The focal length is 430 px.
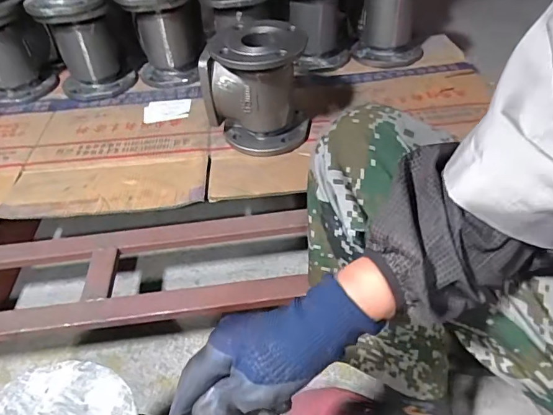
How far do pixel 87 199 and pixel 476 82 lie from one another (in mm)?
904

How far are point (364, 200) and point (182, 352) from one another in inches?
18.25

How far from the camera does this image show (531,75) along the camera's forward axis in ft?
0.920

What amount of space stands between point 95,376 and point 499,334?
38.4 cm

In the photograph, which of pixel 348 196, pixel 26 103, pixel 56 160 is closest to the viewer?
pixel 348 196

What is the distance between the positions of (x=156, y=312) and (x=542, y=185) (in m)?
0.514

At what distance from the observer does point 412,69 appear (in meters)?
1.080

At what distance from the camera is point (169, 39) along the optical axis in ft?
3.265

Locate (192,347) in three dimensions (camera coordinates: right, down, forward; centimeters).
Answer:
(-13.8, 23.1, 70.5)

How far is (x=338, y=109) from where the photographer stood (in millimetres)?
971

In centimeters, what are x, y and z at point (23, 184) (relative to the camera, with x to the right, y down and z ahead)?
(-47.7, -4.4, 80.8)

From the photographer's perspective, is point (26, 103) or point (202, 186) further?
point (26, 103)

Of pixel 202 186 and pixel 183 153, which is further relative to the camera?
pixel 183 153

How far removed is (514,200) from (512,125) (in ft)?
0.152

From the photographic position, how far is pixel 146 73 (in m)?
1.079

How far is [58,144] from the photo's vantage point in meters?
0.899

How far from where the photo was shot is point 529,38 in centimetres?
29.3

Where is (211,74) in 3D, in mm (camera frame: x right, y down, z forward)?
(-118, -244, 784)

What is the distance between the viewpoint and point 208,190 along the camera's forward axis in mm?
766

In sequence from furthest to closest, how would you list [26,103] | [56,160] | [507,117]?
[26,103] → [56,160] → [507,117]

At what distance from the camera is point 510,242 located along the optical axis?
0.295 m

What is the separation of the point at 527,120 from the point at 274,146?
0.622 m

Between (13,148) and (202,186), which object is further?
(13,148)
